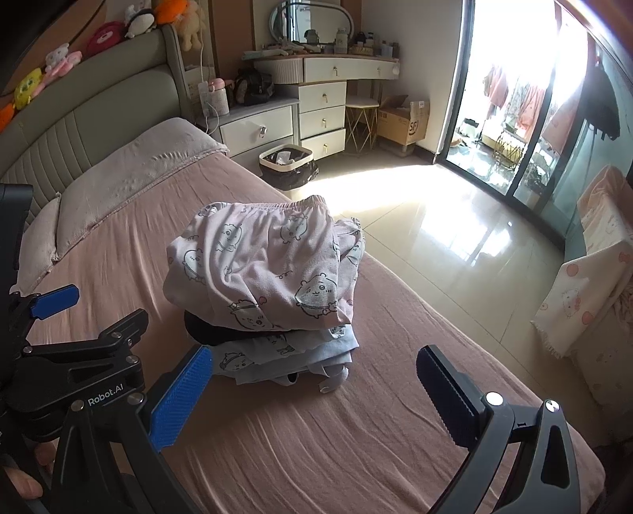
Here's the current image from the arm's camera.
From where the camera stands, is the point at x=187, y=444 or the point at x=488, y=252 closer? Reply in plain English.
Comparing the point at x=187, y=444 with the point at x=488, y=252, the nearer to the camera is the point at x=187, y=444.
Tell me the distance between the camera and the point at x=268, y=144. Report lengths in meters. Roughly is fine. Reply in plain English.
As far as I can tell, the point at x=268, y=144 is 1.10 m from the camera.
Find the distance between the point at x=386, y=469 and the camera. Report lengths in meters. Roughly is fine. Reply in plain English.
The camera depth at the point at x=386, y=469 is 0.24 m.
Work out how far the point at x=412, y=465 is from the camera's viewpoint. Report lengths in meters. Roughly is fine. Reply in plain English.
The estimated depth of the point at x=412, y=465 from the camera is 0.24 m.
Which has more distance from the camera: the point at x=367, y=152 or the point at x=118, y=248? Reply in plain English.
In terms of distance to the camera, between the point at x=118, y=248 and the point at x=367, y=152 the larger belongs to the point at x=367, y=152.
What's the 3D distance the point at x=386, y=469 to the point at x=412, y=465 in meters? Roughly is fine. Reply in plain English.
The actual distance between the point at x=386, y=469 and the point at x=412, y=465 is close to 0.04 m.
